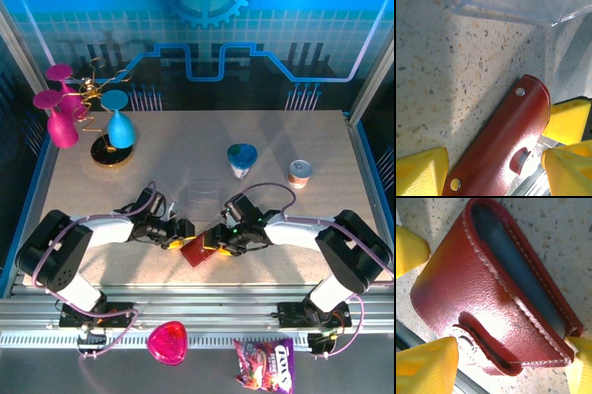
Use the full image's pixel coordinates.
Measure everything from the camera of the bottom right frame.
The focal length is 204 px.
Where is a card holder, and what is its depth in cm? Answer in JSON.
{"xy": [491, 300], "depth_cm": 8.3}
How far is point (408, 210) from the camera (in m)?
0.142
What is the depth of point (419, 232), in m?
0.145
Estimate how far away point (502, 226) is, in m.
0.084
